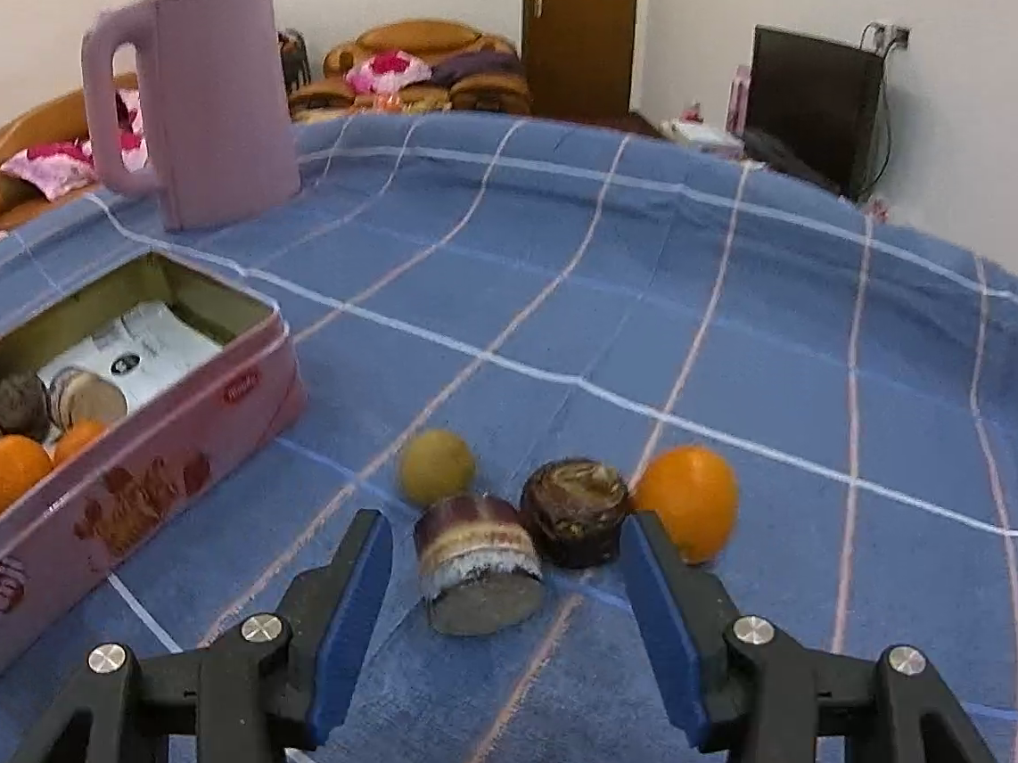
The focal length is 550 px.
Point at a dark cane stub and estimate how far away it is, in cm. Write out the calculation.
Pixel: (578, 512)
Edge pixels: (554, 564), (590, 459)
Apparent size = √((590 - 554)² + (564 - 459)²) = 111 px
True size ≈ 3.6 cm
Distance = focal length × true size / apparent size = 550 × 3.6 / 111 = 17.8 cm
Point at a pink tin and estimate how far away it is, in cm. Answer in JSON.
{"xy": [141, 481], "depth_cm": 16.3}
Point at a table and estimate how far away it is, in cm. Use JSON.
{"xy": [765, 321], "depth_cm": 28.7}
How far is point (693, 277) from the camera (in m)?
0.313
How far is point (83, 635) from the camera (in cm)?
13.3
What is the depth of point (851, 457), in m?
0.206
